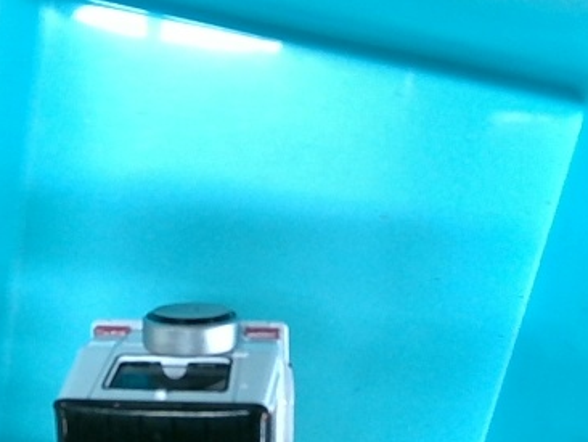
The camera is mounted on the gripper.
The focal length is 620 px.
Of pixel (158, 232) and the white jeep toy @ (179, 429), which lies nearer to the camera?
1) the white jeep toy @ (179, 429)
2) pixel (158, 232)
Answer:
1) the white jeep toy @ (179, 429)
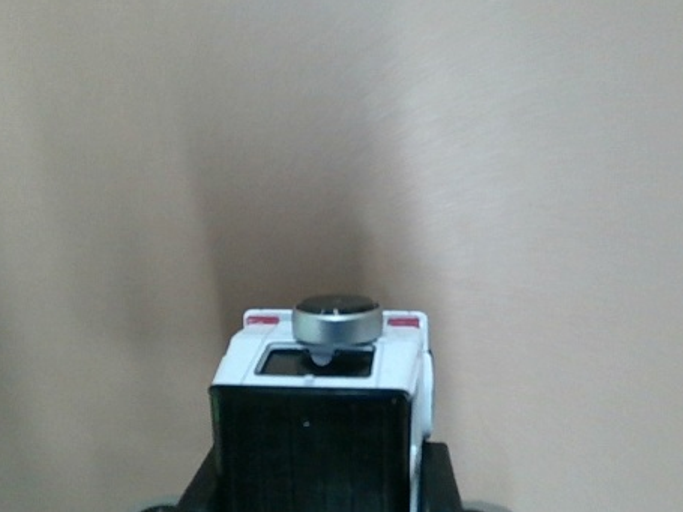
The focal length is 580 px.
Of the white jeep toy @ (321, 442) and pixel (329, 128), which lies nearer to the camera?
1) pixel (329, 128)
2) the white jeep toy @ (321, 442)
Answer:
2) the white jeep toy @ (321, 442)
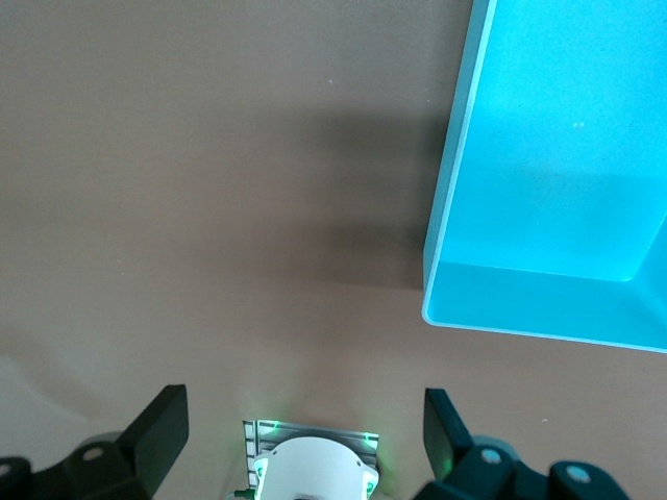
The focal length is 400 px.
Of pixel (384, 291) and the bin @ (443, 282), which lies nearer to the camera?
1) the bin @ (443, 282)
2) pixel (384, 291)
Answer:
1) the bin @ (443, 282)
